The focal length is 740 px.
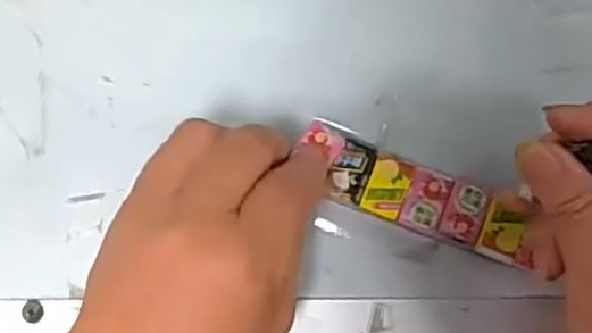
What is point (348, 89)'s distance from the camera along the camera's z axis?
0.33 m

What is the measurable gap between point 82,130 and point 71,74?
26mm

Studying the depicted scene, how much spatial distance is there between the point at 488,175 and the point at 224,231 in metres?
0.13

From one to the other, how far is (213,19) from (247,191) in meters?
0.11

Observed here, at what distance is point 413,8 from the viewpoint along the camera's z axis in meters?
0.33

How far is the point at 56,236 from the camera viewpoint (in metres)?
0.33

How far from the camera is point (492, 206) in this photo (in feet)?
1.02

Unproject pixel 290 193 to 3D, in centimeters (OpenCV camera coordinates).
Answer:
(-0.2, 1.0, 26.2)

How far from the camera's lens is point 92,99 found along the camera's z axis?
1.078 feet

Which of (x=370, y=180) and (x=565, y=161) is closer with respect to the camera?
(x=565, y=161)

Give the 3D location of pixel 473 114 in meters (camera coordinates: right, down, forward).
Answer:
(0.077, -0.023, 0.322)

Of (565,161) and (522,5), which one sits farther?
(522,5)

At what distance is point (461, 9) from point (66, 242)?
202mm

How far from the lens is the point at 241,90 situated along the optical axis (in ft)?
1.08

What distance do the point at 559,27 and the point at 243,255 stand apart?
178mm

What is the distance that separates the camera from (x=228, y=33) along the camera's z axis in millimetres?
331

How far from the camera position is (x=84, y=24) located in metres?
0.33

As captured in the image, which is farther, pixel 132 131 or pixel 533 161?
pixel 132 131

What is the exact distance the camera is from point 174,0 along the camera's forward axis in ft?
1.09

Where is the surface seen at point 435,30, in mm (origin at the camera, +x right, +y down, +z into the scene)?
(61, -59, 324)

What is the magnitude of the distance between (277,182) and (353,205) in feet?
0.19
